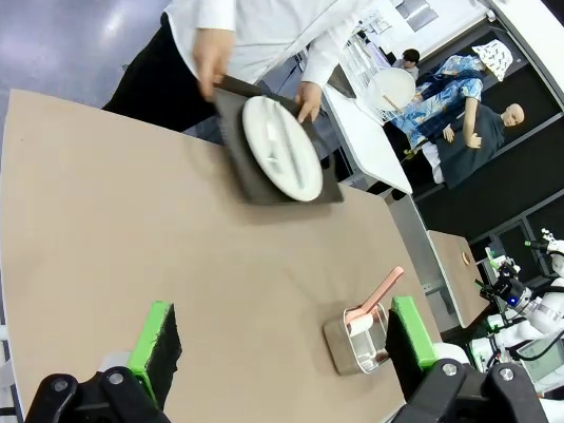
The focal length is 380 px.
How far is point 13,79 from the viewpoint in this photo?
112.9 centimetres

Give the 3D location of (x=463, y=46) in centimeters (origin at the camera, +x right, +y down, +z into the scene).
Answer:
(228.8, -205.3, 414.0)

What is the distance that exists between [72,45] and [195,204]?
1.383 meters

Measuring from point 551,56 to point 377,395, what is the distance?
4372mm

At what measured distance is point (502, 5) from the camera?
359.3cm

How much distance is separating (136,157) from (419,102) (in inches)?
71.84

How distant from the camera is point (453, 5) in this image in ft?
13.360

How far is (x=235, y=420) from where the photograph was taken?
17.50 inches

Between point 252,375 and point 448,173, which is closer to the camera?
point 252,375

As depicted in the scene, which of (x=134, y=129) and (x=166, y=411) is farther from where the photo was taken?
(x=134, y=129)

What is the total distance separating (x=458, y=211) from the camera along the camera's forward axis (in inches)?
176.87

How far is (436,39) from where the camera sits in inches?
168.13

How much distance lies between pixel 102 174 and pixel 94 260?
12.3cm

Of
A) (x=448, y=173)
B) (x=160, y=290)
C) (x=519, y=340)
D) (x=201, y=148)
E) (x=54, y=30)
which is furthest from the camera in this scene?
(x=448, y=173)

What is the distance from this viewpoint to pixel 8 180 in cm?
35.3

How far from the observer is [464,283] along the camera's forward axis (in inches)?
85.73

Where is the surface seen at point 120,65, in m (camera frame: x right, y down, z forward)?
(-0.773, -0.695, 1.636)

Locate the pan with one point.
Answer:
(353,340)

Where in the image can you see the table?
(98, 218)
